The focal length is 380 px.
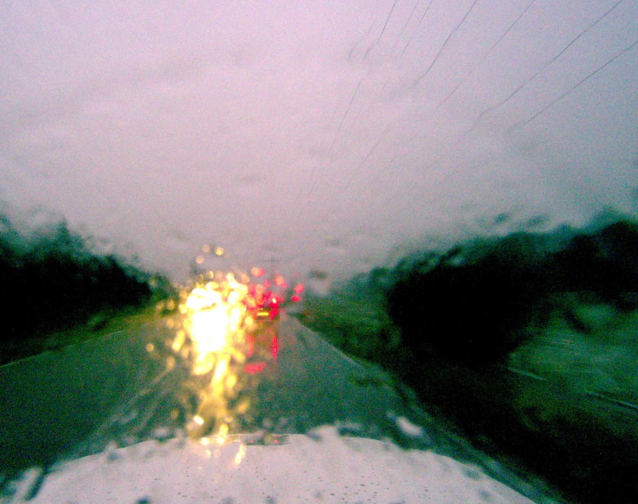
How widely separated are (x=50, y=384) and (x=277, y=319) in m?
11.6

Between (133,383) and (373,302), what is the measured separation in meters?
10.1

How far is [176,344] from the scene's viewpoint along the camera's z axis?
10.5 meters

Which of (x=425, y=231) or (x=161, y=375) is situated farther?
(x=425, y=231)

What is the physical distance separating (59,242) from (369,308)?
17.1 meters

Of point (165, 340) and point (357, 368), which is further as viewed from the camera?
point (165, 340)

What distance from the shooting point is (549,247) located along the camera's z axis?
875 cm

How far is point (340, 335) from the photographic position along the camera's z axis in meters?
12.3

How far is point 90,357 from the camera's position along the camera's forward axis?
27.2 feet

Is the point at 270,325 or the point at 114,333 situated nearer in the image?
the point at 114,333

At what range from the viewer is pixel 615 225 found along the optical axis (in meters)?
63.8

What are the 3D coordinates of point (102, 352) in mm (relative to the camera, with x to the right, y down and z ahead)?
(-5663, 2568, 8913)

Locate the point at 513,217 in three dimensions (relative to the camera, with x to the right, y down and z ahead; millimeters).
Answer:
(4206, -702, 9510)

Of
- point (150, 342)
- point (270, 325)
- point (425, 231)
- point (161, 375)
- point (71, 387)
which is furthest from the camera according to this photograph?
point (270, 325)

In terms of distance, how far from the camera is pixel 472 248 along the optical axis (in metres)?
10.1

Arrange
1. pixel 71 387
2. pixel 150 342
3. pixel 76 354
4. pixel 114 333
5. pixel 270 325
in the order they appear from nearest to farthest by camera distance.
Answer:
pixel 71 387 → pixel 76 354 → pixel 150 342 → pixel 114 333 → pixel 270 325

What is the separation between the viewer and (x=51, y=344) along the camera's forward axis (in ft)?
33.1

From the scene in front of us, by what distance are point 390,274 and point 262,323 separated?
603 cm

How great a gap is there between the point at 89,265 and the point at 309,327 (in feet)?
56.2

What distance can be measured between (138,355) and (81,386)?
319cm

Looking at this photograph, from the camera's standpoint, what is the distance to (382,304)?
49.6 ft

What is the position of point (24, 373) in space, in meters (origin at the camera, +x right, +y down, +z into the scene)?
(-5.91, 2.38, 6.55)

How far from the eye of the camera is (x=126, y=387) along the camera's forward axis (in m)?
5.65
